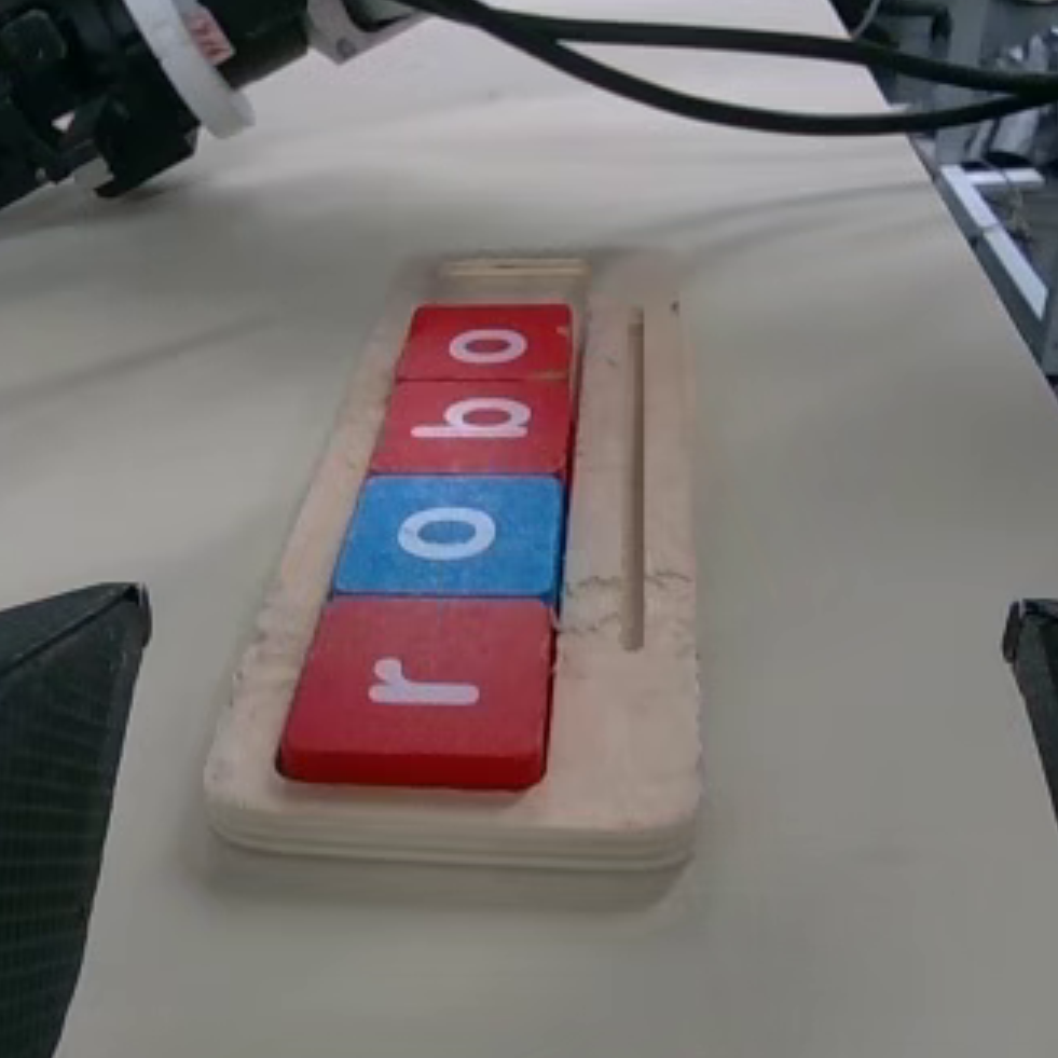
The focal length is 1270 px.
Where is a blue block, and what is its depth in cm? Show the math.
Position in the image: (435, 535)
Opposite edges: (352, 532), (562, 539)
Apparent size = √((562 − 352)² + (539 − 532)²) = 210 px
Physical size ≈ 3.0 cm
Depth = focal length × physical size / apparent size = 1270 × 3.0 / 210 = 18.1 cm
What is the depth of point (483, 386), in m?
0.213
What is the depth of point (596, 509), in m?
0.187
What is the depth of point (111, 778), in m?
0.097
